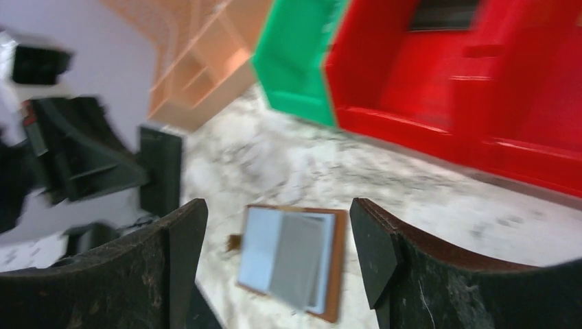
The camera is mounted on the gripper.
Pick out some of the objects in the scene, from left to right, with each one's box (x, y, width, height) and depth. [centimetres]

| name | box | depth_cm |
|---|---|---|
| beige bin | [101, 0, 171, 131] | 47.1 |
| green bin | [252, 0, 97, 127] | 35.6 |
| red bin | [325, 0, 257, 197] | 15.7 |

